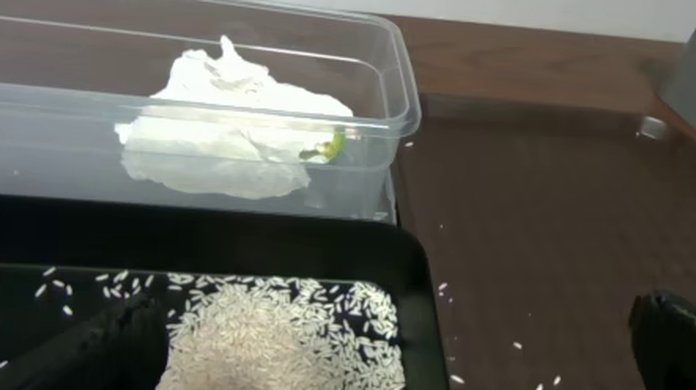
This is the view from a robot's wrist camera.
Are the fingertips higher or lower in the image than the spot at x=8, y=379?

Higher

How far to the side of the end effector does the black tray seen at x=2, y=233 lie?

Left 19.4 cm

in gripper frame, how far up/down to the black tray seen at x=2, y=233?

Down 8.0 cm

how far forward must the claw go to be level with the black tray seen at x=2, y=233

13.2 cm

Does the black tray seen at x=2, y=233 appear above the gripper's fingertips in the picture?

Yes

